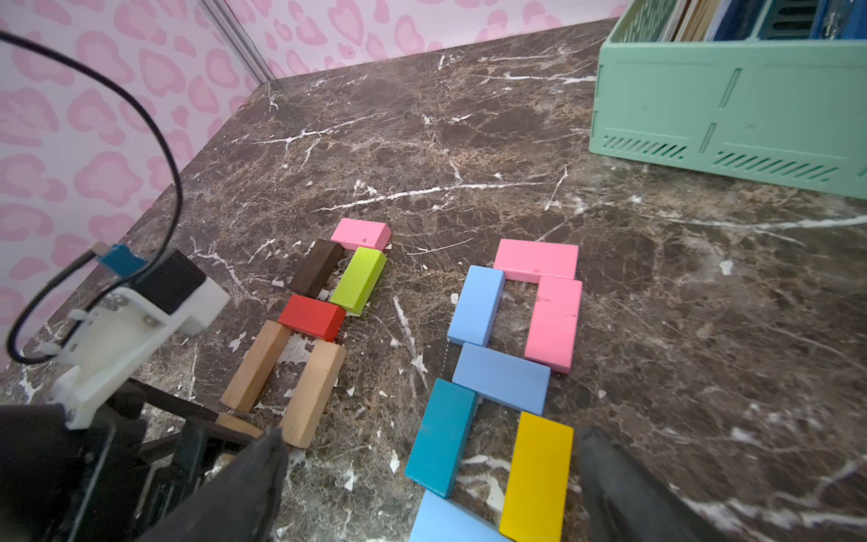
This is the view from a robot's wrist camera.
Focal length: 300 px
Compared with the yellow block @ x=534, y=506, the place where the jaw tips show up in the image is higher.
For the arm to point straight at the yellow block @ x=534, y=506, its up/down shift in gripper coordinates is 92 mm down.
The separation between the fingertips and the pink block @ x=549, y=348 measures 134 mm.
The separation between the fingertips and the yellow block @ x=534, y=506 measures 113 mm.
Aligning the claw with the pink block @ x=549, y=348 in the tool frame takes 78 mm right and 46 mm down.
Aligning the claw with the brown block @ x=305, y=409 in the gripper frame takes 100 mm left and 109 mm down.
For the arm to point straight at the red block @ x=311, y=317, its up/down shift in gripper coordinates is 74 mm down.
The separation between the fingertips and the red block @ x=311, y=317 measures 218 mm.
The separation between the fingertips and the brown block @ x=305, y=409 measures 182 mm.
